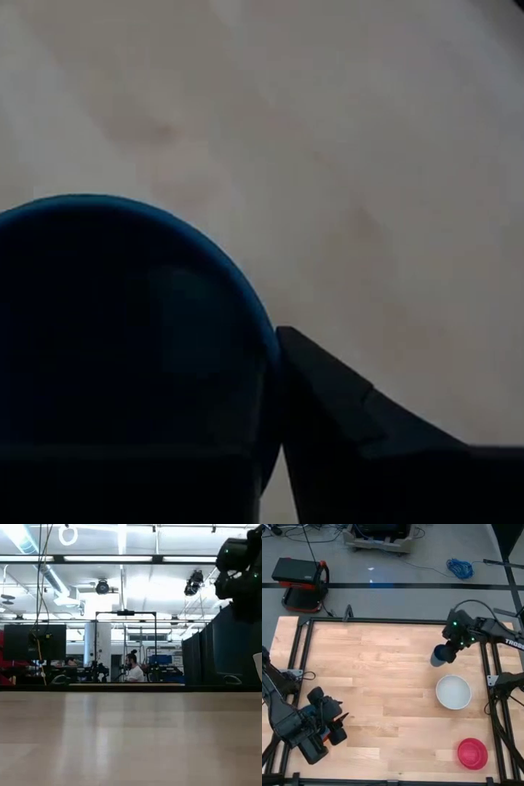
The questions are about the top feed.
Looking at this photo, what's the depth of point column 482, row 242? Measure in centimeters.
About 23.6 centimeters.
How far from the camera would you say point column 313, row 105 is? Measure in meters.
About 0.243 meters.
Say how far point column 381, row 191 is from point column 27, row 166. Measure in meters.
About 0.184 meters.
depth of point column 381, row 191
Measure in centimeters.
About 23.9 centimeters.
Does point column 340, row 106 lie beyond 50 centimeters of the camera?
No.
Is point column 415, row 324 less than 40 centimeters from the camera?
Yes.
